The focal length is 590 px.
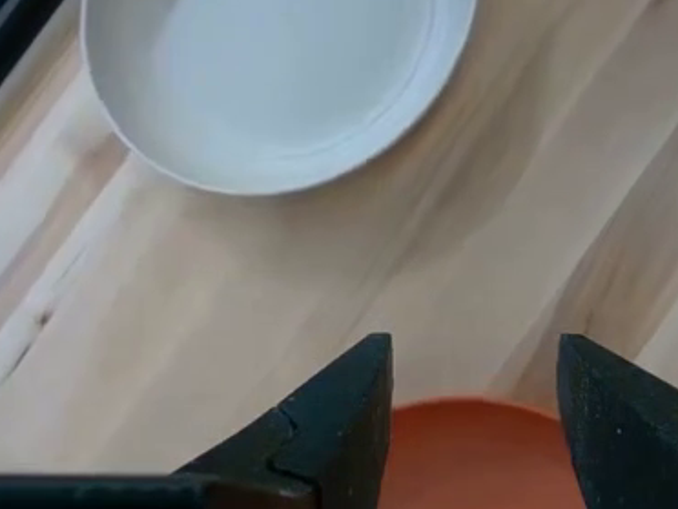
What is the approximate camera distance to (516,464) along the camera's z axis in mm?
248

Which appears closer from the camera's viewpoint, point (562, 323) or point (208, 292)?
point (562, 323)

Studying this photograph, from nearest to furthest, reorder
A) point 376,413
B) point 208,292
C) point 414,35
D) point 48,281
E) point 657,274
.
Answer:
point 376,413 < point 657,274 < point 414,35 < point 208,292 < point 48,281

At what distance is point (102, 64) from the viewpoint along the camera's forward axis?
0.318m

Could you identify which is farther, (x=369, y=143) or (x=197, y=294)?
(x=197, y=294)

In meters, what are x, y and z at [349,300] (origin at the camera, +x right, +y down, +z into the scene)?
(0.006, 0.022, 0.286)

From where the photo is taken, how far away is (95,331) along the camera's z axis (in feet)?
1.070

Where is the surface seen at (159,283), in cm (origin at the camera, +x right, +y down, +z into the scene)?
(-9.0, 1.5, 31.9)

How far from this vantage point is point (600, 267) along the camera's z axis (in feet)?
0.825

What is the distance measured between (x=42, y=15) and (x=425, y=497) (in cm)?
33.5

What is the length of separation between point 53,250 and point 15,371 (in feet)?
0.216

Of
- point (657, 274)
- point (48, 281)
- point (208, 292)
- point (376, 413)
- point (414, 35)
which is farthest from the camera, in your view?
point (48, 281)

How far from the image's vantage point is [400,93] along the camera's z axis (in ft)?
0.925

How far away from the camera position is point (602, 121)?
0.853 feet

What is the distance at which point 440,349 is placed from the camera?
0.269 m

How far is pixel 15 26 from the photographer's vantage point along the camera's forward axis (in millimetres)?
357

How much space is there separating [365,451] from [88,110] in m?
0.322

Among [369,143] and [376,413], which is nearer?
[376,413]

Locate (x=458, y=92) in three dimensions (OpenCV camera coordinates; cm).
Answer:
(5.9, -8.0, 28.4)

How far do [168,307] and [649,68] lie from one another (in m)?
0.263

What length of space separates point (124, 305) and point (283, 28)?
16.6cm

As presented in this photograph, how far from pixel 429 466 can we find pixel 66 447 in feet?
0.616

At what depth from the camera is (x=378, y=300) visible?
0.282m
